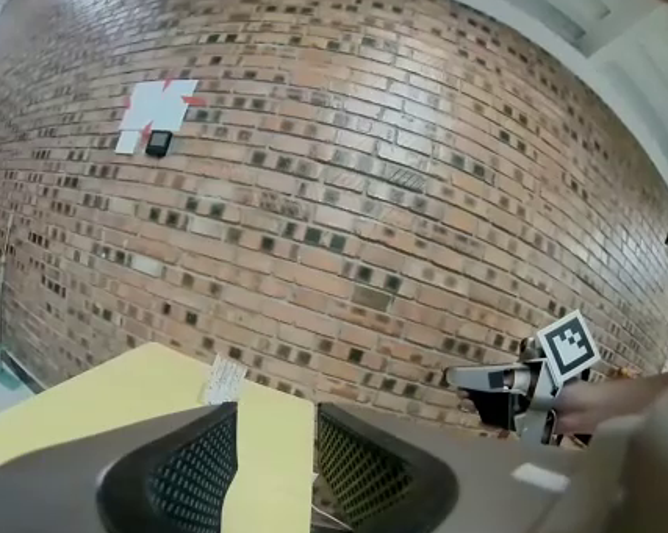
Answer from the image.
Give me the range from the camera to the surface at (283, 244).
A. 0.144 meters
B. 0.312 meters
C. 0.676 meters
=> C
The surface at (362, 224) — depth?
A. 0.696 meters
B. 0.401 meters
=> A
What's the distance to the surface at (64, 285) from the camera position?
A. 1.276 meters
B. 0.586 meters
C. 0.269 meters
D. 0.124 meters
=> B
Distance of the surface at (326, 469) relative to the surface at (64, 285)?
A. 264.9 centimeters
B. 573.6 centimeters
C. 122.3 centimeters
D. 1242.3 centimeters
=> C
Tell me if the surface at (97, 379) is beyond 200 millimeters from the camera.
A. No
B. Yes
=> B
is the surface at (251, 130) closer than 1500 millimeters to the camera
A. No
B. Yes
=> B
